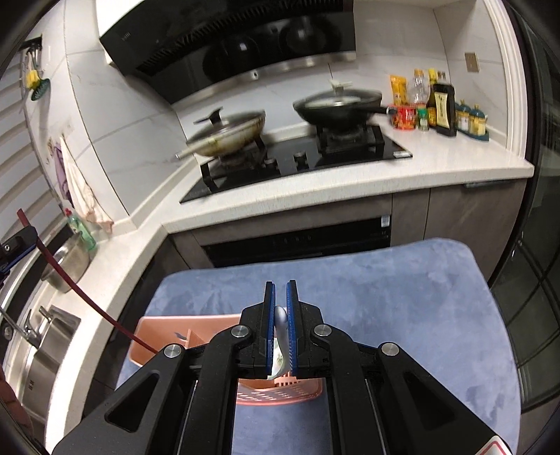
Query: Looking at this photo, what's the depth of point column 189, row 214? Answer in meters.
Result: around 0.603 m
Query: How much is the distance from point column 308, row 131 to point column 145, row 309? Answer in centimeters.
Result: around 96.3 cm
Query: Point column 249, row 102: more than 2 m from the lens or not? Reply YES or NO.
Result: NO
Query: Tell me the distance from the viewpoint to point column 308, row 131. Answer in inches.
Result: around 36.6 in
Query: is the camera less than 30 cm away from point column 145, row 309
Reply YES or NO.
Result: NO
